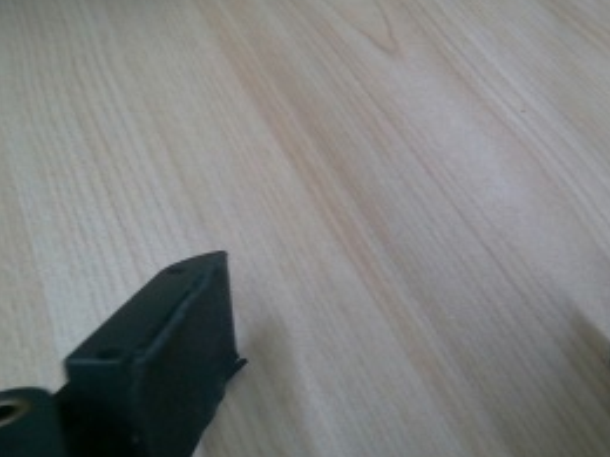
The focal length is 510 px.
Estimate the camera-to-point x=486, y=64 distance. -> ~134 mm
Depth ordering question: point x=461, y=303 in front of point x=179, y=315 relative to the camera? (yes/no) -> No
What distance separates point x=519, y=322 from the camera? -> ~97 mm
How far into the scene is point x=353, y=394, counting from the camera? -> ~94 mm
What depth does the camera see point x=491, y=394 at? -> ~90 mm
